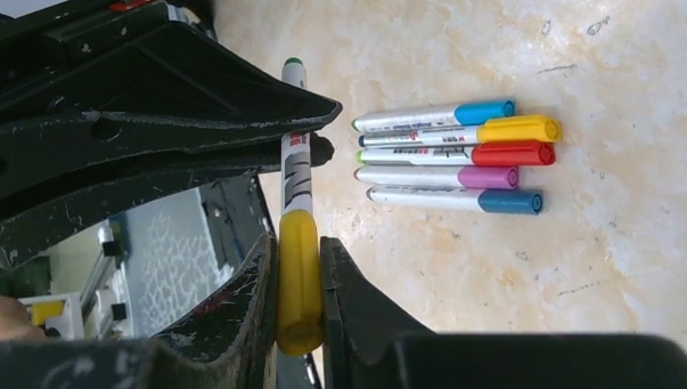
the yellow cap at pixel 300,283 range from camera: 120 millimeters
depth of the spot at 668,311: 210 millimeters
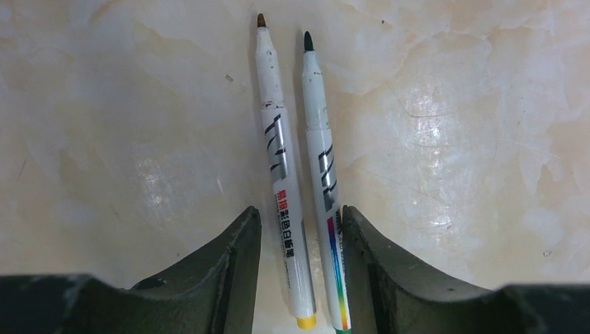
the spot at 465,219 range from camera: 162 millimeters
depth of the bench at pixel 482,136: 152 millimeters
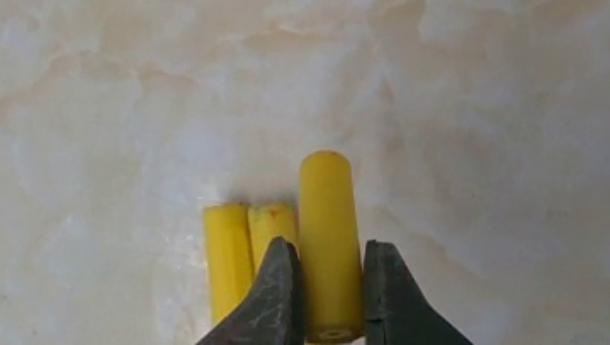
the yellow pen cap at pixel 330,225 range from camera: 137 millimeters
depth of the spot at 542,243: 160 millimeters
